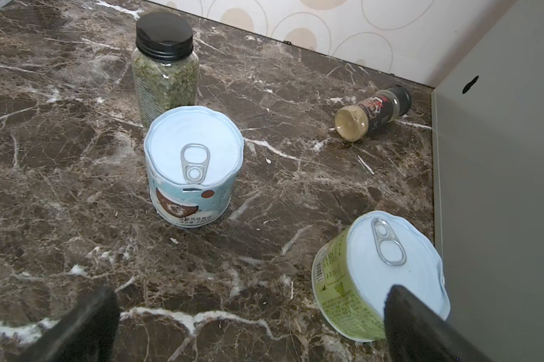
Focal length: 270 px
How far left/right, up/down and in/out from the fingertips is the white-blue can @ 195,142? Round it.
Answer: Left 4 cm, up 0 cm, forward 13 cm.
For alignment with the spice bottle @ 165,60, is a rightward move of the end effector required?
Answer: Nope.
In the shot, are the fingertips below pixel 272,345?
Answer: Nope.
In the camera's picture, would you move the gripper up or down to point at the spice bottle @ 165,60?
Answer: Up.
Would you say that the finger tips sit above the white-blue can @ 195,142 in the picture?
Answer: Nope.
